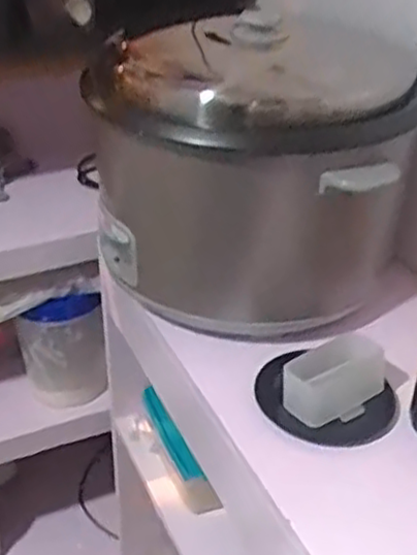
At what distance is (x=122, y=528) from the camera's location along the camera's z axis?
1.375 m

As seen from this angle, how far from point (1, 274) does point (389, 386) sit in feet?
1.872

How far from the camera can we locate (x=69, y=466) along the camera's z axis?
1424 millimetres

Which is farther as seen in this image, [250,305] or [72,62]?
[72,62]

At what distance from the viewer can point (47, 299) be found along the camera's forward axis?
3.595 feet

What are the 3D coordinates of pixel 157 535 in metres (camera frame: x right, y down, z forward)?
(-0.097, 0.491, 1.364)

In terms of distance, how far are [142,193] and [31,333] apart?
46.6cm

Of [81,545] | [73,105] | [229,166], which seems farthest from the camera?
[81,545]

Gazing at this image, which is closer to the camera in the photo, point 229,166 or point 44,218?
point 229,166

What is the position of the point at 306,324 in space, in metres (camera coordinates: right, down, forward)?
(0.106, 0.051, 0.801)

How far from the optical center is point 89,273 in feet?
3.523

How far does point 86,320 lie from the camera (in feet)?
3.717

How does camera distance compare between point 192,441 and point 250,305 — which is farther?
point 192,441

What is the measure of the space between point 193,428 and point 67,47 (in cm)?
57.7

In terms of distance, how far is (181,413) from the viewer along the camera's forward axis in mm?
1059

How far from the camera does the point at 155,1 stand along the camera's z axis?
112.4cm

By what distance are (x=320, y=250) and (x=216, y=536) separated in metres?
0.477

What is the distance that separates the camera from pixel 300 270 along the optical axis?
2.617 feet

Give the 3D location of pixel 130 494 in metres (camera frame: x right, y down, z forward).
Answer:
(-0.147, 0.410, 1.361)

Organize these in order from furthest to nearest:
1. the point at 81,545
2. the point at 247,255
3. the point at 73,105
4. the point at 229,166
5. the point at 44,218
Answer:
the point at 81,545
the point at 73,105
the point at 44,218
the point at 247,255
the point at 229,166

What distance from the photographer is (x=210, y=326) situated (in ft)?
2.657

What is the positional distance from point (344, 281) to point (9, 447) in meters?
0.655

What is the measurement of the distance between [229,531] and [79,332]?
384 mm
